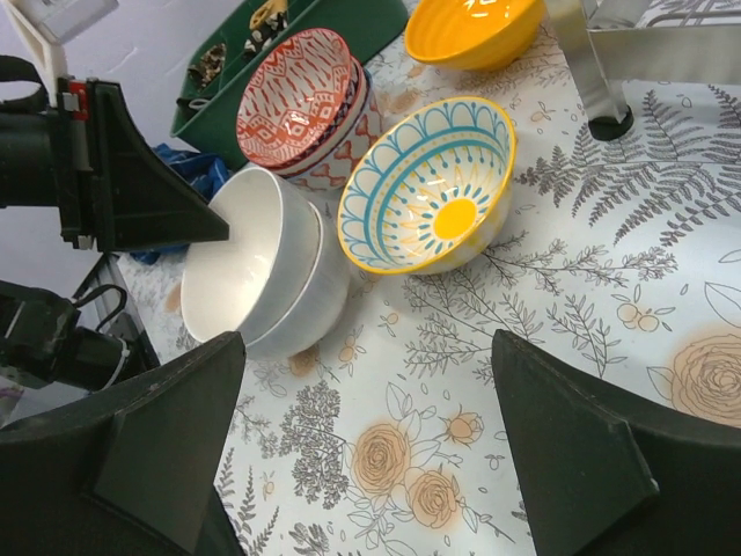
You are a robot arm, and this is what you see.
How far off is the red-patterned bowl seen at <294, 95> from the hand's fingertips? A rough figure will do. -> 0.32 m
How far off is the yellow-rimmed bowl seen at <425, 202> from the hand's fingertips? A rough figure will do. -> 0.19 m
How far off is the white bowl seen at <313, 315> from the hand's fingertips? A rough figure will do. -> 0.14 m
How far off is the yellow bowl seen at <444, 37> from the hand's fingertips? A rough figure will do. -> 0.33 m
